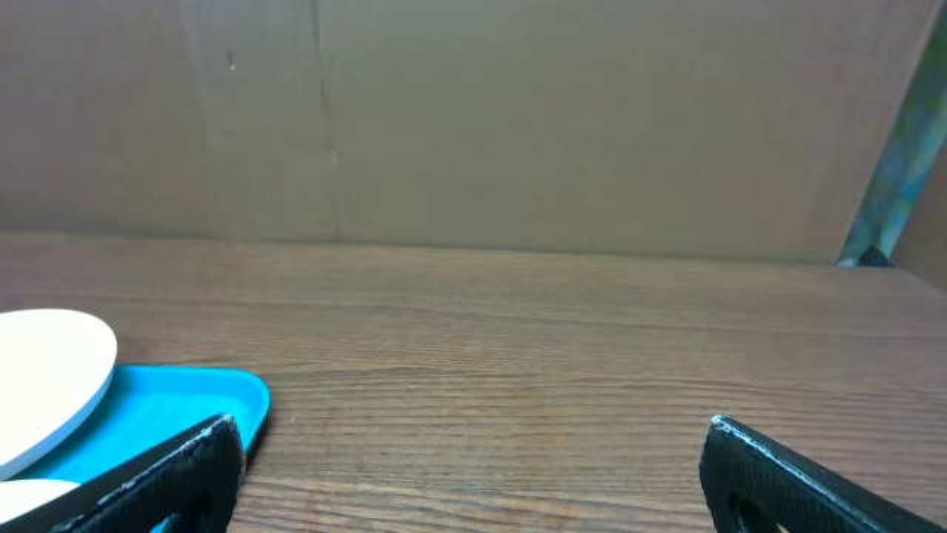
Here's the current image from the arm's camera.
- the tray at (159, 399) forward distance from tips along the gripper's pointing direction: 20.8 centimetres
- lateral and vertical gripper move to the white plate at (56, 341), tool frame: Left 32.8 centimetres, then down 14.0 centimetres
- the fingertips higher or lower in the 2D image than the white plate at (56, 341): Lower
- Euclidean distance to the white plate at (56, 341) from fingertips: 43.2 centimetres
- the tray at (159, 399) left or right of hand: Left
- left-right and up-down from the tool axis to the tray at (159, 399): Left 23.3 centimetres, then down 16.8 centimetres
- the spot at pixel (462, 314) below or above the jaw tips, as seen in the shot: Above
